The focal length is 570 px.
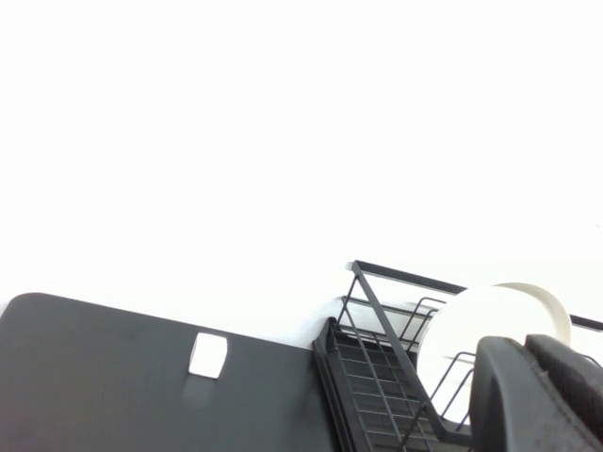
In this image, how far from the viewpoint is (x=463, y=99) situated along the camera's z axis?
70.2cm

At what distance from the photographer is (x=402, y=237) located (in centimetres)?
76.7

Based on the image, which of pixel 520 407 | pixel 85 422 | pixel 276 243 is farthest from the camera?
pixel 276 243

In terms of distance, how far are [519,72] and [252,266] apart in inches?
16.16

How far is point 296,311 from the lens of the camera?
30.71 inches

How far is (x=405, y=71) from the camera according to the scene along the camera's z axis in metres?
0.677

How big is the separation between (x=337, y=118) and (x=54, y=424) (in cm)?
44.6

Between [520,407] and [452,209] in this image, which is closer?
[520,407]

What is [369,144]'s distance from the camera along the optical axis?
2.321ft

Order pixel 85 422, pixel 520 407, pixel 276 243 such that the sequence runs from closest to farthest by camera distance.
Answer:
pixel 520 407 < pixel 85 422 < pixel 276 243

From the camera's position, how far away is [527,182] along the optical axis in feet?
2.502

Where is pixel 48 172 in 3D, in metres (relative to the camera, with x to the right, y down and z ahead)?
(-0.288, -0.071, 0.662)

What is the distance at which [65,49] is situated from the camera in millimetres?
616

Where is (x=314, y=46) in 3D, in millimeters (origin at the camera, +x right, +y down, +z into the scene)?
(19, -213, 650)

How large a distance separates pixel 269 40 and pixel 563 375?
23.70 inches

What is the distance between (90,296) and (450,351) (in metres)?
0.449

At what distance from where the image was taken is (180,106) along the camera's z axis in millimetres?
655

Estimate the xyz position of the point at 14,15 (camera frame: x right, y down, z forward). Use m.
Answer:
(-0.295, -0.228, 0.598)

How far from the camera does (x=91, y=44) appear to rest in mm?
617

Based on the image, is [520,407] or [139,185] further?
[139,185]

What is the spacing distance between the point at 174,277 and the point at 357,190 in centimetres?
26.0

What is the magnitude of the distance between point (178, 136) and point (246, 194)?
0.108 m

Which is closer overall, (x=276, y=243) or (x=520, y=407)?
(x=520, y=407)
